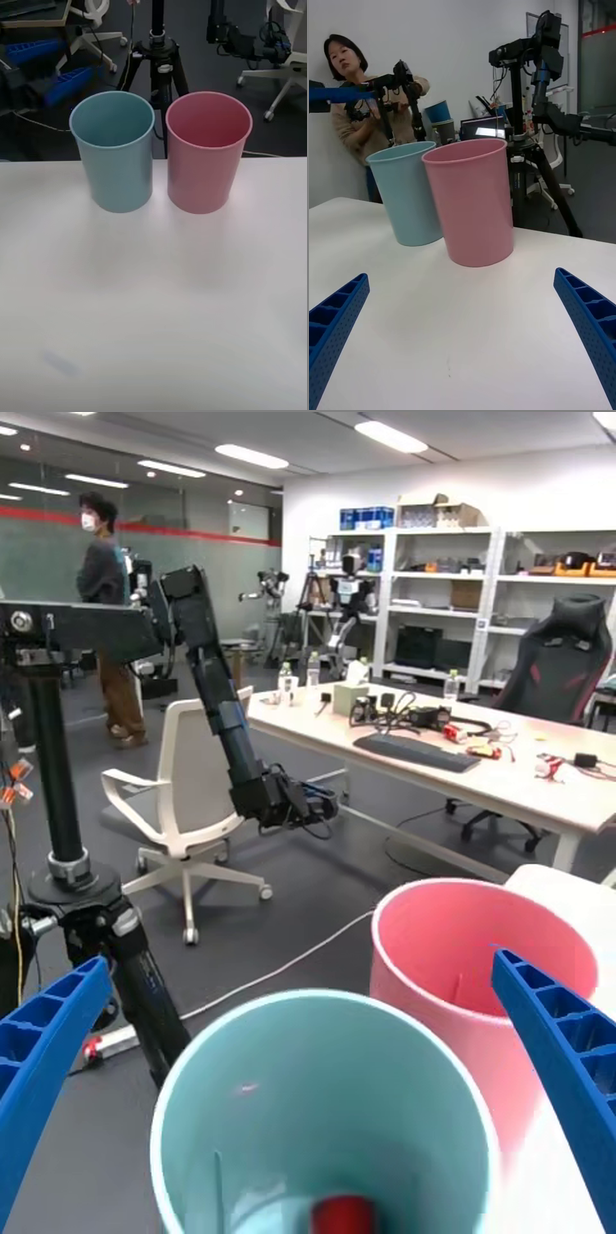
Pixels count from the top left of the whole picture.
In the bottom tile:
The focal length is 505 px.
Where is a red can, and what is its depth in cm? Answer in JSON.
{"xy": [344, 1215], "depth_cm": 33.0}
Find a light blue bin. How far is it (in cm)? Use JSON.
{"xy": [320, 1106], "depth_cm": 33.3}
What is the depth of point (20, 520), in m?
5.56
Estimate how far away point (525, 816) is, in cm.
144.7
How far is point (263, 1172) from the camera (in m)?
0.33
